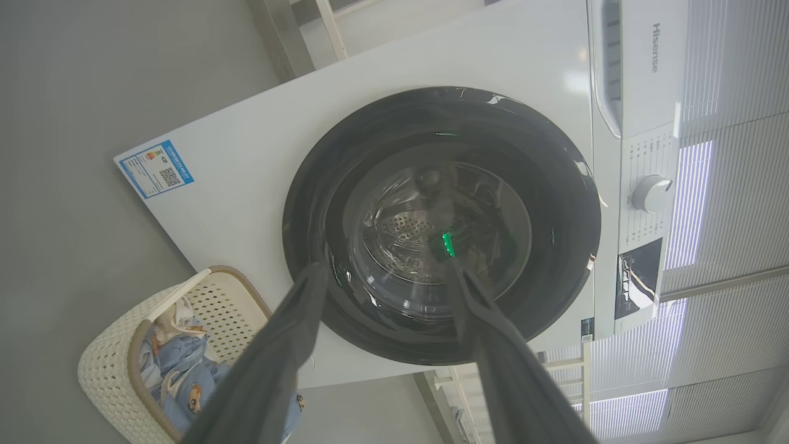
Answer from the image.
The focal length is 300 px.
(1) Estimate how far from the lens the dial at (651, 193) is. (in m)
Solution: 0.434
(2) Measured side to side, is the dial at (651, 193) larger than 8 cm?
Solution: No
